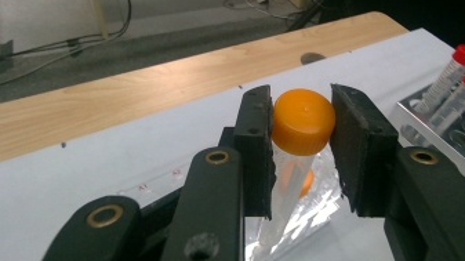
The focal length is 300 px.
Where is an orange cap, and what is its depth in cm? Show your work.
Position in the image: (304, 116)
Endpoints: (301, 155), (306, 90)
Apparent size = √((306 − 301)² + (155 − 90)²) = 65 px
Actual size ≈ 2.4 cm
Depth = focal length × actual size / apparent size = 300 × 2.4 / 65 = 11.1 cm
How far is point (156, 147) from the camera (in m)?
0.307
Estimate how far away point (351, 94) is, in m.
0.101
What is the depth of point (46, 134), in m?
0.320
